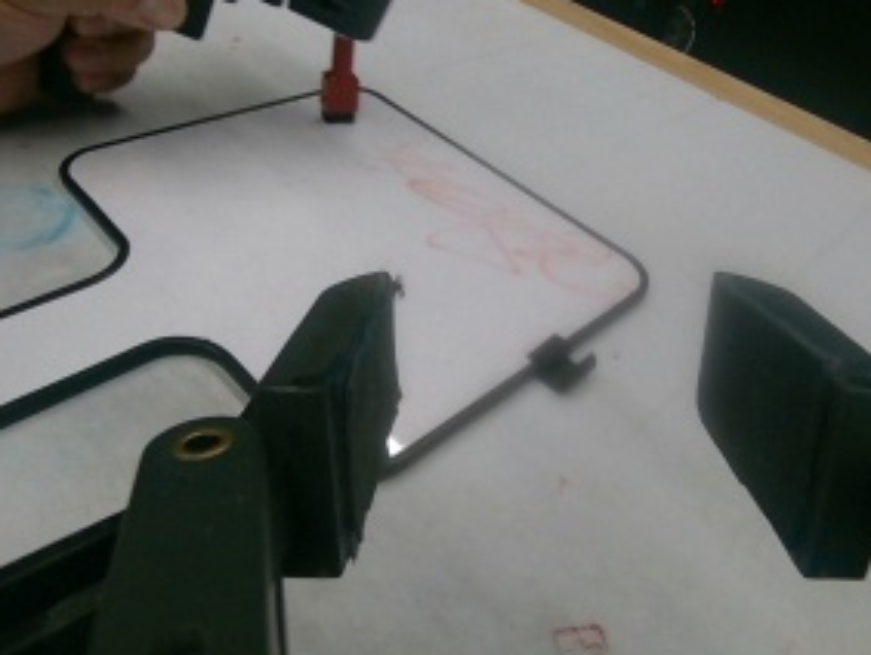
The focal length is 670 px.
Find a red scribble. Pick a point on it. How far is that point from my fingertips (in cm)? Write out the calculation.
Where the fingertips would meet: pixel (549, 344), depth ~ 11.2 cm
Red scribble: pixel (495, 236), depth ~ 28.4 cm
Forward = object depth - fingertip depth = 28.4 - 11.2 = 17.2 cm
Right of the fingertips ~ -0.9 cm
Down from the fingertips ~ -3.6 cm
Total distance = sqrt(forward**2 + right**2 + down**2) = sqrt(17.2**2 + (-0.9)**2 + (-3.6)**2) = 17.6 cm
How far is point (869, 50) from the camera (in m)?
1.570
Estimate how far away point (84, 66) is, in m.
0.270
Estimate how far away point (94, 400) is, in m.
0.195
